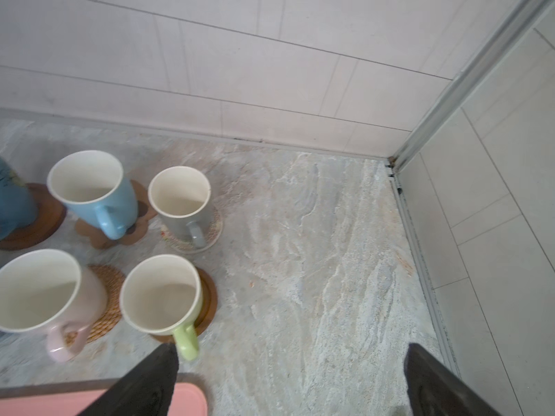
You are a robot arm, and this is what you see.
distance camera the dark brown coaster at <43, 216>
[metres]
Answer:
Approximately 0.389m
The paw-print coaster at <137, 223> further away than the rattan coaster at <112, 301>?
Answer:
Yes
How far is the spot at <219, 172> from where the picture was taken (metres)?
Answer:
Approximately 0.500m
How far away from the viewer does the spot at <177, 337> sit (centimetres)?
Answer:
Approximately 25.7cm
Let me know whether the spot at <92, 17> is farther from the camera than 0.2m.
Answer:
Yes
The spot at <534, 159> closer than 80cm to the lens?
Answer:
Yes
